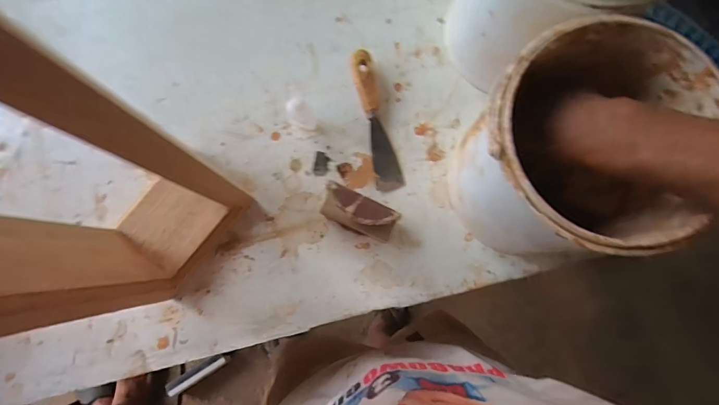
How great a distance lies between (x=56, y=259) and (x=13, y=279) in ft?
0.148

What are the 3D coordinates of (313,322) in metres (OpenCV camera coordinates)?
(-0.053, 0.137, 0.456)

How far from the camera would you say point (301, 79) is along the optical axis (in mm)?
500

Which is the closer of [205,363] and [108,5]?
[108,5]

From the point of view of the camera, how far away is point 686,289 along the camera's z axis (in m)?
1.048

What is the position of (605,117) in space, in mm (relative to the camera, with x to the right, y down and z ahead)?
(182, -63, 293)

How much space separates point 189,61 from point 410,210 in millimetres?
335

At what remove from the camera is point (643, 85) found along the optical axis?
35.7cm

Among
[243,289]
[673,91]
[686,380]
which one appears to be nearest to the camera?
[673,91]

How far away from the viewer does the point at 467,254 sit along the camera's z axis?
18.29 inches

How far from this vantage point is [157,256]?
447 millimetres

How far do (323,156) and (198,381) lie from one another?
1.047 m

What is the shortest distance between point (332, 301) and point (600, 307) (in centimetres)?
112.5

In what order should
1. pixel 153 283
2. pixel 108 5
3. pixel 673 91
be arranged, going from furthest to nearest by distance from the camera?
pixel 108 5, pixel 153 283, pixel 673 91

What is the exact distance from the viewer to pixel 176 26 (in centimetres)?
50.8

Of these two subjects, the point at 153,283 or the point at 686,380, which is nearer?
the point at 153,283

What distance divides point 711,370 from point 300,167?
1.196 meters

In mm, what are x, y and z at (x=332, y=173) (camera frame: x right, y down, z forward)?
(-33, -36, 482)

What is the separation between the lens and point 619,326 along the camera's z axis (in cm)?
120.8

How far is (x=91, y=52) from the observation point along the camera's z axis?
0.492 m

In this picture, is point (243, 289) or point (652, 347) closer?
point (243, 289)

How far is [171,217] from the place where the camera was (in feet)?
1.471

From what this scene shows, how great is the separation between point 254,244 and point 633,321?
1219mm
